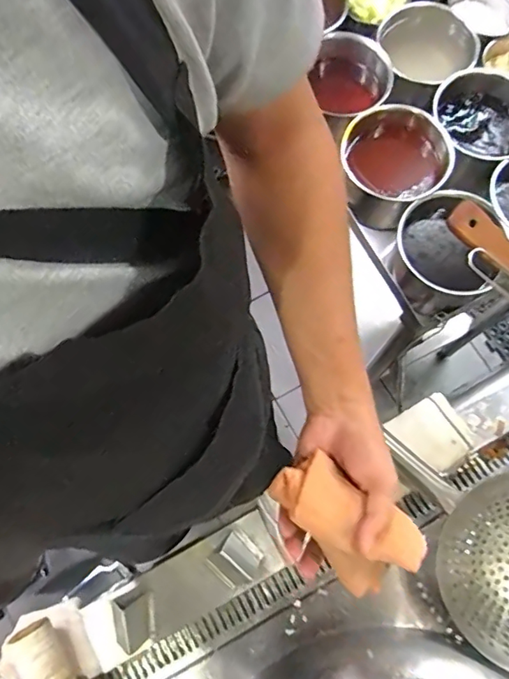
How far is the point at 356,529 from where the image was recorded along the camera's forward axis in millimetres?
439

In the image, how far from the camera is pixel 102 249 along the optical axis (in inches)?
8.57

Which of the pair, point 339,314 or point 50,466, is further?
point 339,314

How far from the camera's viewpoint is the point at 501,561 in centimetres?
67.6

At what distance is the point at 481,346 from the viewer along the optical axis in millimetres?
1475

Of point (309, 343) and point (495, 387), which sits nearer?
point (309, 343)

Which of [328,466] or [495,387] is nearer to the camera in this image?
[328,466]

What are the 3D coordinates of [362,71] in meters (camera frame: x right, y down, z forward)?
(0.175, -0.434, 0.828)

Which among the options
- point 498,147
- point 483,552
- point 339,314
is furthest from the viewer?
point 498,147

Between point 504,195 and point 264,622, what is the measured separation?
69.9cm

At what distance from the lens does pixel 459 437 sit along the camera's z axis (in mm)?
673

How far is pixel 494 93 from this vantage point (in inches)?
30.05

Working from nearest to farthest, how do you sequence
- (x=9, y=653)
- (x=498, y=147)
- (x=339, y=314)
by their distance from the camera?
1. (x=339, y=314)
2. (x=9, y=653)
3. (x=498, y=147)

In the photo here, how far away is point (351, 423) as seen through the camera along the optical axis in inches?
17.88

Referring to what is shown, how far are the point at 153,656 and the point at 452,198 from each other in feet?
2.488

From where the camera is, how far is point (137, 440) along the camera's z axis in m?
0.353

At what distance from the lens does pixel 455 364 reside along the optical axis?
1.441 m

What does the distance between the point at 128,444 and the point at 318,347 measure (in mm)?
188

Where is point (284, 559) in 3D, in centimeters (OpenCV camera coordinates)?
(3.8, 28.0, 65.1)

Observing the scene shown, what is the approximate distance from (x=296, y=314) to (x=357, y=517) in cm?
18.4

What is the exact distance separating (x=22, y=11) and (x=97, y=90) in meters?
0.034

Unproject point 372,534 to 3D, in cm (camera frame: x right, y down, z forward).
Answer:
(10.0, 16.5, 43.2)

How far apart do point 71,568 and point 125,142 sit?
1.240 meters
